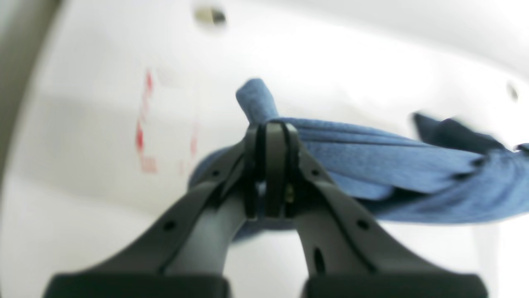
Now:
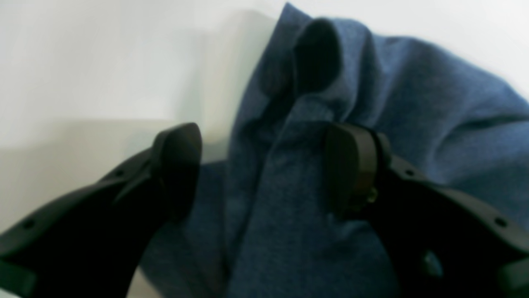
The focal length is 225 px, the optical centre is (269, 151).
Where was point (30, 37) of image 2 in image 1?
[130, 208]
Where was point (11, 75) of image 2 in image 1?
[120, 222]
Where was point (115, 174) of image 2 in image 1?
on the gripper
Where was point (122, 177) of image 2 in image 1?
on the gripper
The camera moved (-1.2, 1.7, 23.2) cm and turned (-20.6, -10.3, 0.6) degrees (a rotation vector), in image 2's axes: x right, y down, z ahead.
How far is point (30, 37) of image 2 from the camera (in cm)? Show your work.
Match in image 1: (130, 208)
Lens distortion: too large to triangulate
Estimated depth ≈ 10.6 cm
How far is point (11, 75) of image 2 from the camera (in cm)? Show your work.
Match in image 1: (120, 222)
Lens distortion: too large to triangulate
Estimated depth ≈ 10.6 cm
